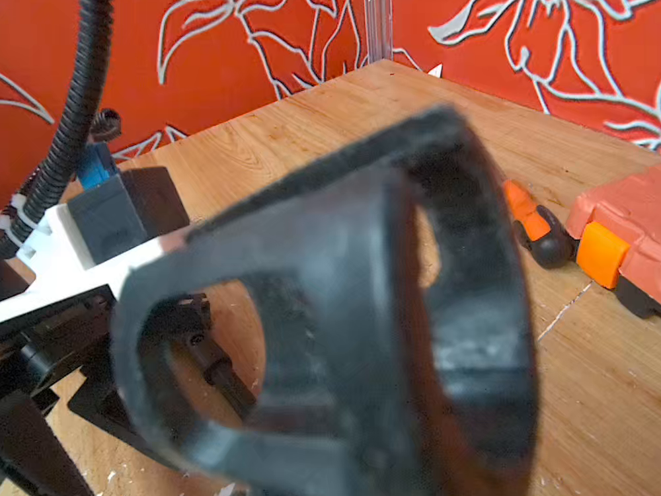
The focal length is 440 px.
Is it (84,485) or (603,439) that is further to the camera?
(603,439)

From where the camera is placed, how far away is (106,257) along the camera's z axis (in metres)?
0.162

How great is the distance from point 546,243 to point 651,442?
148 mm

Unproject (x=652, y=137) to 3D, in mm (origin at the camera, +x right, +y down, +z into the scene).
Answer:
(363, -116, 522)

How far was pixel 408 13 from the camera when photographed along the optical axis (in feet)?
2.556

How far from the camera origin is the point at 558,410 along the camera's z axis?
288mm

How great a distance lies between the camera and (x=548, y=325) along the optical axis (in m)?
0.338

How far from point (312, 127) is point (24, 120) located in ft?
1.321

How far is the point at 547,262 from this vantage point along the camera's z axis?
0.368 m

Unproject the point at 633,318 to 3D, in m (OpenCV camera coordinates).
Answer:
(0.222, 0.049, 0.334)

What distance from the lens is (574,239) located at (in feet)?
1.193

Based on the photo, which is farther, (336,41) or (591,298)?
(336,41)

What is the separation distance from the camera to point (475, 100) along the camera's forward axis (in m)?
0.640

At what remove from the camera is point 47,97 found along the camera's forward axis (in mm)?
611

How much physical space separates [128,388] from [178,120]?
72.7cm

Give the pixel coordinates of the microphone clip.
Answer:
[332, 287]

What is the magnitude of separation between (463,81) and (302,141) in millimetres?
296

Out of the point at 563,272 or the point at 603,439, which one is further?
the point at 563,272
